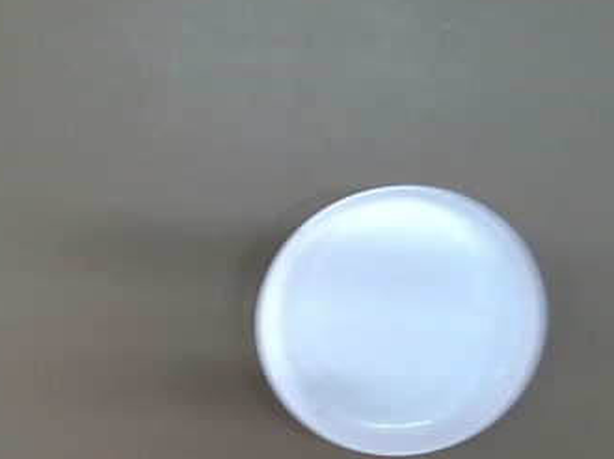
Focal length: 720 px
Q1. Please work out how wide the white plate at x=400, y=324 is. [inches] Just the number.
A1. 7.4

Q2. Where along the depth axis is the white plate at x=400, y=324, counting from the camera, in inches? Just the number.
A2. 19.2

